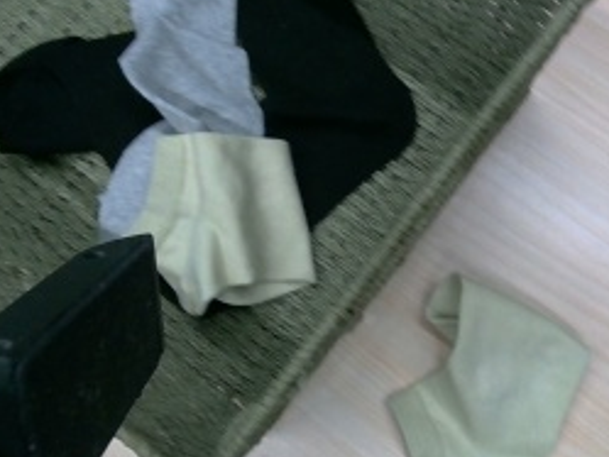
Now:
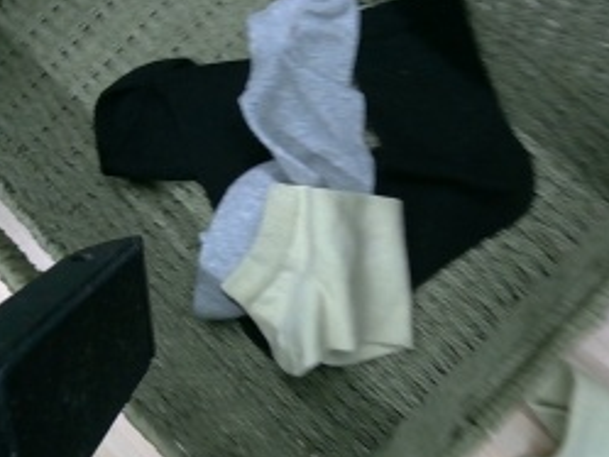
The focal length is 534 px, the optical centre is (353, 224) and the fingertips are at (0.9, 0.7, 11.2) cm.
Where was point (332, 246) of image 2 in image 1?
[219, 185]
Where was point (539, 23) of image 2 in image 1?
out of view
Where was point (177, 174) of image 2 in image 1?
[74, 145]
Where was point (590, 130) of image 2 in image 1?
[463, 62]
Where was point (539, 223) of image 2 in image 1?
[423, 152]
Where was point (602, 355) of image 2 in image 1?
[484, 258]
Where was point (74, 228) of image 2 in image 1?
out of view
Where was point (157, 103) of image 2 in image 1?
[50, 81]
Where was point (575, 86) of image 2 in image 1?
[442, 22]
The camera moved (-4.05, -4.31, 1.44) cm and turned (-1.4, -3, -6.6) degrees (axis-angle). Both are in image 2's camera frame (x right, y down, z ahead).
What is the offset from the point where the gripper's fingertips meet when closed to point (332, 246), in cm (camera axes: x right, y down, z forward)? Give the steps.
Match in image 1: (219, 185)
Lens distortion: small
Corrected for the turn = (219, 185) rotated by (1.4, 3, 6.6) degrees = (254, 159)
Disparity in y = 159 - 246 = -87 px
Pixels from centre = 159 - 224 = -65 px
Depth = (focal length * move down - pixels from centre * move ahead) / disparity = (534 * (-4.31) - (-65) * 1.44) / (-87) = (-2301.54 - (-93.6)) / (-87) = -2207.94 / (-87) = 25.4 cm
Right of the camera = (x - centre x) * depth / focal length = (332 - 353) * 25.4 / 534 = -1.0 cm
Down from the camera = (y - centre y) * depth / focal length = (246 - 224) * 25.4 / 534 = 1.0 cm
Offset = (right, down, depth) - fingertips = (-1.0, 1.0, 25.4) - (0.9, 0.7, 11.2) = (-1.9, 0.3, 14.2) cm
Between the fingers? no
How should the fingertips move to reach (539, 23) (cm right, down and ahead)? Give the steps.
Match in image 1: out of view, so can't triangulate
Estimated depth ≈ 27.6 cm
Right of the camera = (x - centre x) * depth / focal length = (539 - 353) * 27.6 / 534 = 9.6 cm
Down from the camera = (y - centre y) * depth / focal length = (23 - 224) * 27.6 / 534 = -10.4 cm
Offset = (right, down, depth) - fingertips = (9.6, -10.4, 27.6) - (0.9, 0.7, 11.2) = (8.7, -11.1, 16.4) cm
Between the fingers? no
